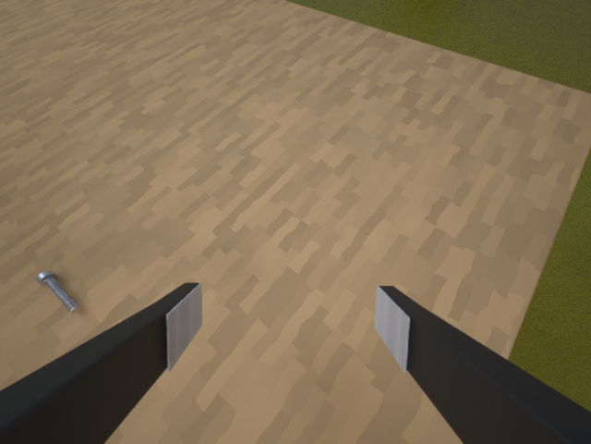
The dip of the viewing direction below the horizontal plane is 61°.
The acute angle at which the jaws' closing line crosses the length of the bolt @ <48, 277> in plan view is 35°.
